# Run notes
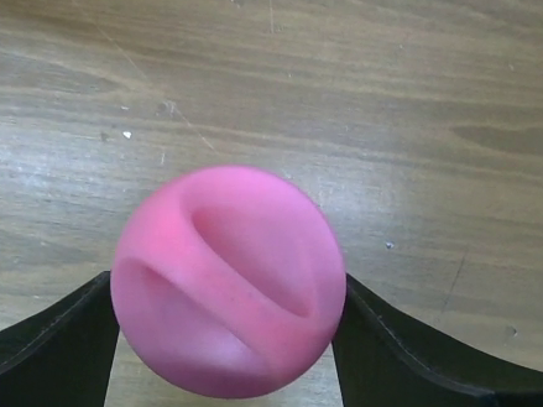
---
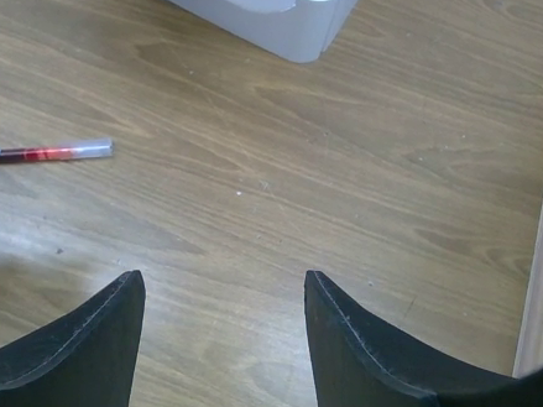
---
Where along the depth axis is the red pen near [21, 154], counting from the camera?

Maybe 0.360 m.

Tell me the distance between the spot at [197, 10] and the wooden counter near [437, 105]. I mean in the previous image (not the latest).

Approximately 0.111 m.

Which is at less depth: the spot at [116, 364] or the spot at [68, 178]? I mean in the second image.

It looks like the spot at [116, 364] is nearer.

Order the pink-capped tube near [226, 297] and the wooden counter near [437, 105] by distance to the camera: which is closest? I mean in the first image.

It's the pink-capped tube.

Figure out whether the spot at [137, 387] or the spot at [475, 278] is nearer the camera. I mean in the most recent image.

Pretty sure it's the spot at [137, 387].

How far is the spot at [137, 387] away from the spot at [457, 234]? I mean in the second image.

The distance is about 0.266 m.

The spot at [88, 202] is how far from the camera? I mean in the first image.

It's about 0.201 m away.

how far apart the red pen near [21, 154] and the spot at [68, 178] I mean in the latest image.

Best guess: 0.040 m.

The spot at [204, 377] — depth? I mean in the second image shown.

0.332 m, roughly.

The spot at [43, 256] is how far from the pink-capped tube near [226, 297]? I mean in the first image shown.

~0.136 m

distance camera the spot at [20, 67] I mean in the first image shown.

0.199 m, roughly.

